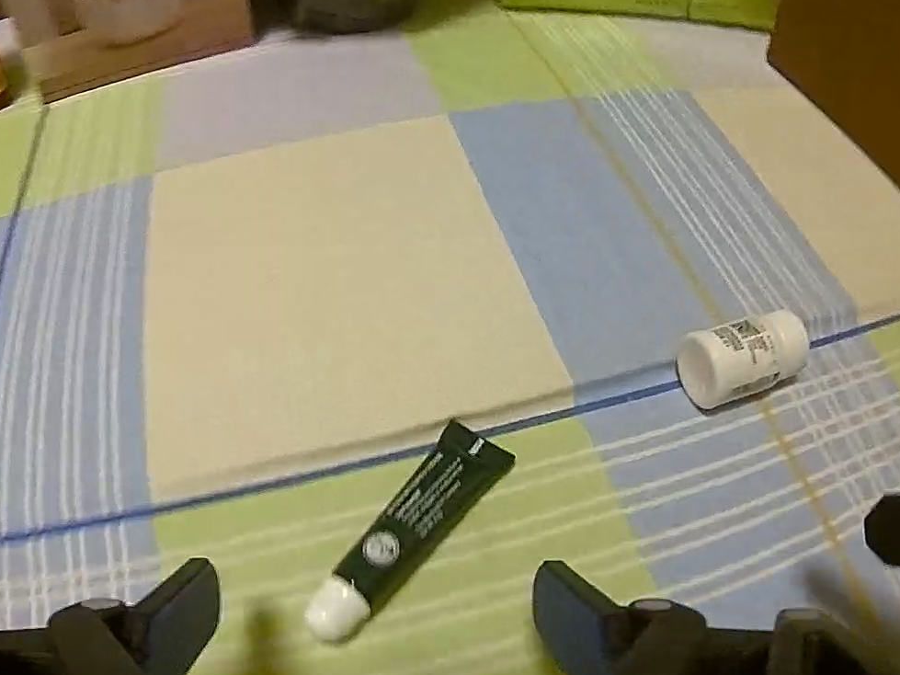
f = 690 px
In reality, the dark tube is 19 mm wide.
